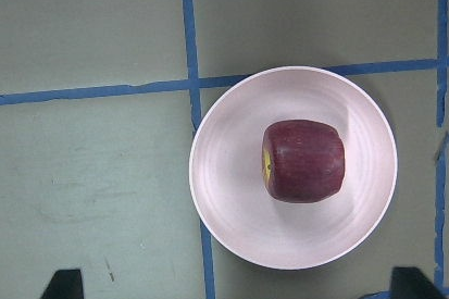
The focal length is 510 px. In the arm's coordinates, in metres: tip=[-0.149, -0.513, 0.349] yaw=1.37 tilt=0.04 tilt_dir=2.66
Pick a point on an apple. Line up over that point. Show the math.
Apple: pixel (302, 150)
Going straight down, the gripper lands at: (215, 138)
Gap right in the image ≈ 0.072 m
Gap up in the image ≈ -0.003 m
Image right, in the arm's axes = (cos(yaw), sin(yaw)) = (cos(1.37), sin(1.37)) = (0.199, 0.980)
Image up, in the arm's axes = (-sin(yaw), cos(yaw)) = (-0.980, 0.199)
Move = gap right × image right + gap up × image up = 0.072 × (0.199, 0.980) + (-0.003) × (-0.980, 0.199) = (0.017, 0.070) m
Goal = tip + move = (-0.149, -0.513) + (0.017, 0.070) = (-0.132, -0.443) m
Length of the move = √(0.017² + 0.070²) = 0.072 m
Lined up before moving (within 0.02 m)? 0.072 ≥ 0.02, so no
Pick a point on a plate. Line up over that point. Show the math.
Plate: pixel (273, 234)
Going straight down, the gripper lands at: (215, 138)
Gap right in the image ≈ 0.057 m
Gap up in the image ≈ -0.100 m
Image right, in the arm's axes = (cos(yaw), sin(yaw)) = (cos(1.37), sin(1.37)) = (0.199, 0.980)
Image up, in the arm's axes = (-sin(yaw), cos(yaw)) = (-0.980, 0.199)
Move = gap right × image right + gap up × image up = 0.057 × (0.199, 0.980) + (-0.100) × (-0.980, 0.199) = (0.109, 0.036) m
Goal = tip + move = (-0.149, -0.513) + (0.109, 0.036) = (-0.040, -0.477) m
Length of the move = √(0.109² + 0.036²) = 0.115 m
Lined up before moving (within 0.02 m)? 0.115 ≥ 0.02, so no
